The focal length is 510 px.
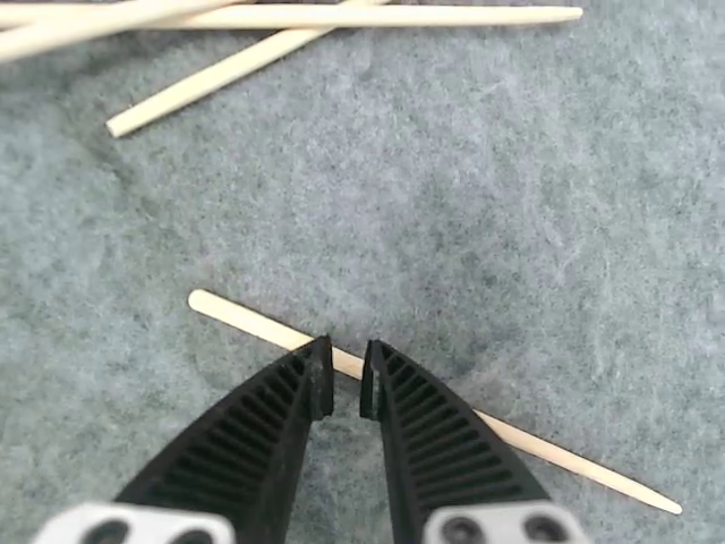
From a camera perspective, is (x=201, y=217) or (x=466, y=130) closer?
(x=201, y=217)

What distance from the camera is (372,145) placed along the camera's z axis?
0.529 feet

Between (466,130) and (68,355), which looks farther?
(466,130)

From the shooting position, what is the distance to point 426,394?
11.3 centimetres

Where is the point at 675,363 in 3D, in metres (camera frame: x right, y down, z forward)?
(0.118, 0.036, 0.201)

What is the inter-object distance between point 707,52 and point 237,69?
0.687 feet

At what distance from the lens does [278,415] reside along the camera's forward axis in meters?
0.10

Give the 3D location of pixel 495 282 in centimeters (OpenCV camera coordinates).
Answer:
(4.1, 0.4, 17.3)

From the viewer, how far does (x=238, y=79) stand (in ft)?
0.48

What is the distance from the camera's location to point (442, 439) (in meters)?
0.10

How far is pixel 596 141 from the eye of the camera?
0.20m

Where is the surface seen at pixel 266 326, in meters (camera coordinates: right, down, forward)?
(-0.029, 0.015, 0.141)

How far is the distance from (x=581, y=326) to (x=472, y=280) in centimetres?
4.8

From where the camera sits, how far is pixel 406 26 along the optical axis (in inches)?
6.68

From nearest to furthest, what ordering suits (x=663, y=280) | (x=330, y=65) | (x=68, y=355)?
(x=68, y=355) → (x=330, y=65) → (x=663, y=280)

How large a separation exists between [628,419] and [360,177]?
0.13 metres

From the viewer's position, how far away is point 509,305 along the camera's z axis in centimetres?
17.4

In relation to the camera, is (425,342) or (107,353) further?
(425,342)

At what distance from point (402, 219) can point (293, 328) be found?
0.05 meters

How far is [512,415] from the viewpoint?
0.17m

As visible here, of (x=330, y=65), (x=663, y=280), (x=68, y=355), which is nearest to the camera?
(x=68, y=355)

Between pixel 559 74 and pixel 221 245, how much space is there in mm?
140

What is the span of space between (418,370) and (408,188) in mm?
68
